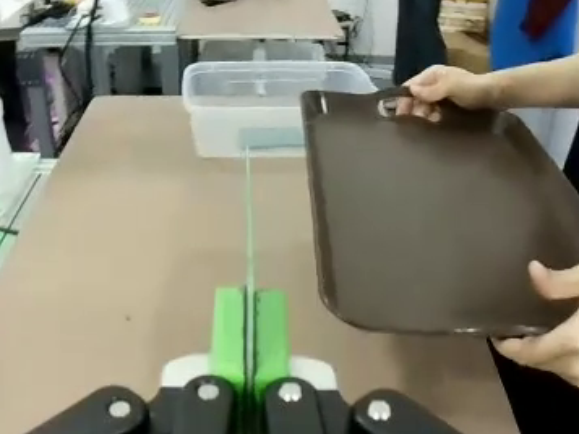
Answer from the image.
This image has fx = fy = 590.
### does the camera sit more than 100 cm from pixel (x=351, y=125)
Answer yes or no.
No

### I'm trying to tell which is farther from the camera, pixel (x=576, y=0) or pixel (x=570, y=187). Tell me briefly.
Pixel (x=576, y=0).

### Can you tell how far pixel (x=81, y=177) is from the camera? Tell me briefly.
Maybe 88.0 cm.

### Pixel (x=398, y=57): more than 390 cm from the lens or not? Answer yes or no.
No

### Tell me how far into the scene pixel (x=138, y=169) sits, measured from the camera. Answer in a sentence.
Pixel (x=138, y=169) sits about 91.3 cm away.

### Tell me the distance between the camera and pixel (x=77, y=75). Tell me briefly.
Estimated at 218.5 cm.

